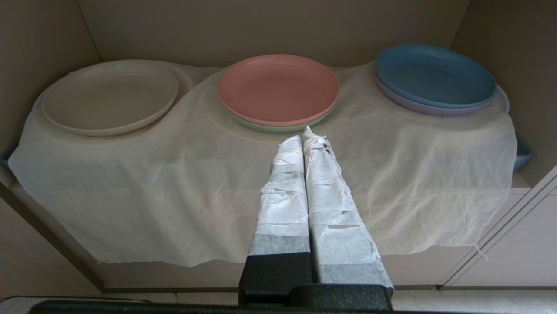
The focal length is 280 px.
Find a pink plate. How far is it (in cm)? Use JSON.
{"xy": [277, 87], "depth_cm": 48.8}
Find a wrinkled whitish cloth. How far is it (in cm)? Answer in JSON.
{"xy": [149, 191], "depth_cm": 40.8}
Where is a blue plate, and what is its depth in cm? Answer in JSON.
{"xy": [430, 74], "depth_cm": 51.6}
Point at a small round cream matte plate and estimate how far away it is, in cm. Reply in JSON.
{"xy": [113, 96], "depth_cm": 47.1}
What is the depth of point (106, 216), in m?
0.452
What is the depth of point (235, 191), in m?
0.420
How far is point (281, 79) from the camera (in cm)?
51.0
